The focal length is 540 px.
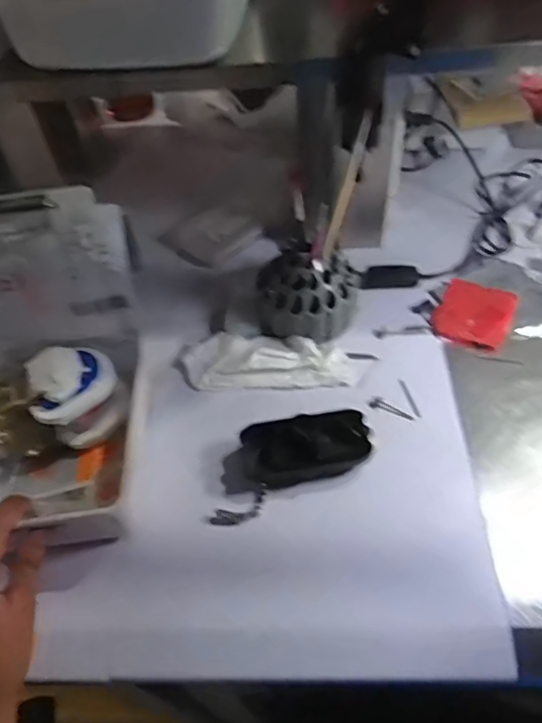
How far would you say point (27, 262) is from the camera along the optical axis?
0.434 meters

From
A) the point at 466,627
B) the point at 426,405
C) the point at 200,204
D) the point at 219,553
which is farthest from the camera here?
the point at 200,204

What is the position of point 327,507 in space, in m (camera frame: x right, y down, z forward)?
(0.045, 0.118, 0.438)

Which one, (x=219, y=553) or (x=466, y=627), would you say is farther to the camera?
(x=219, y=553)

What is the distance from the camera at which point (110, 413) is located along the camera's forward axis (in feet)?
1.609

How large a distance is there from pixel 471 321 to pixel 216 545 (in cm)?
33.1

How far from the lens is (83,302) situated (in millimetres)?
457

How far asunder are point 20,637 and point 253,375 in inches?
11.07

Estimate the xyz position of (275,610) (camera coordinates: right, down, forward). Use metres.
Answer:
(0.003, 0.183, 0.398)

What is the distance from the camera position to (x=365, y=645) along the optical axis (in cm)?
38.1

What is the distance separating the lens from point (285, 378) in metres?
0.524

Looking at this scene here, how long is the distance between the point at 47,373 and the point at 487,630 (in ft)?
1.247

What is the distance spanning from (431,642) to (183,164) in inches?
24.64

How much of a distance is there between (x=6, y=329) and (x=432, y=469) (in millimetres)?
379

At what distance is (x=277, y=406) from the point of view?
0.509 metres

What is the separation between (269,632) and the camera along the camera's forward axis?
0.392 meters

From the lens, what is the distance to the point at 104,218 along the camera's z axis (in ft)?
1.401

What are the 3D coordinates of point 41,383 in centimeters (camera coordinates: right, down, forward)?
(-18.3, 1.8, 43.3)

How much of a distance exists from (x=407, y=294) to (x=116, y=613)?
41.0cm

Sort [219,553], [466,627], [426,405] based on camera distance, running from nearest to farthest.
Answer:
1. [466,627]
2. [219,553]
3. [426,405]

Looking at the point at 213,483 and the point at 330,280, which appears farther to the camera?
the point at 330,280

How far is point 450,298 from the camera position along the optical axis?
56.8 centimetres

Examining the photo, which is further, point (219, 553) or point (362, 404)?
point (362, 404)
